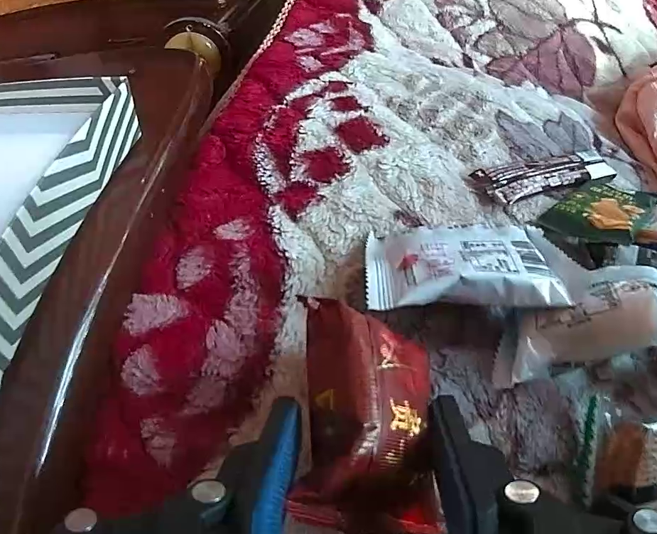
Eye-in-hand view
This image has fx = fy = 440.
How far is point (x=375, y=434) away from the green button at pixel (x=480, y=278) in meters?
not found
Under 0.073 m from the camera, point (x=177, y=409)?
no
